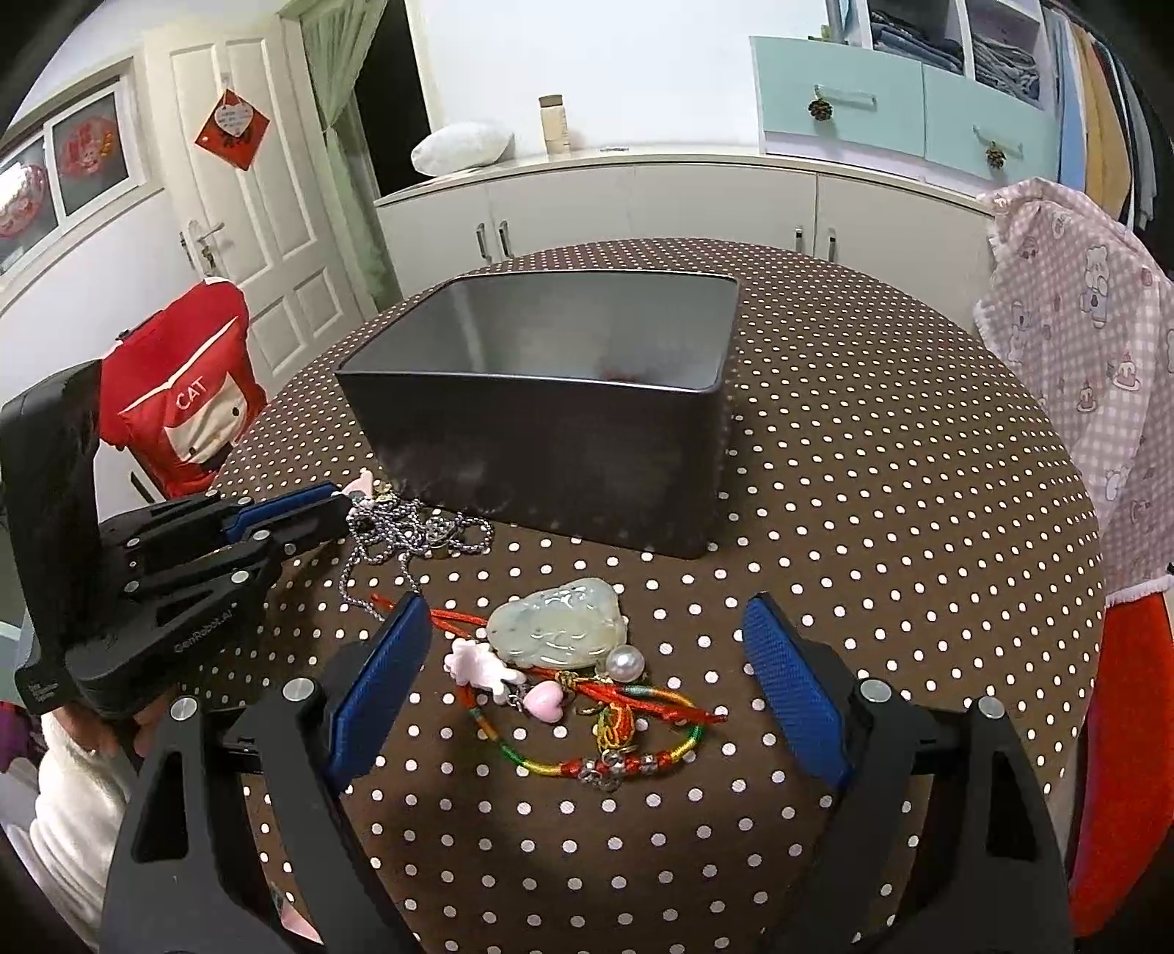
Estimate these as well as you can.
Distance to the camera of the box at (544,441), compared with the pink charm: closer.
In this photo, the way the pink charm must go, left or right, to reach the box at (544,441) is right.
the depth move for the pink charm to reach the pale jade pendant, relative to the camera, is closer
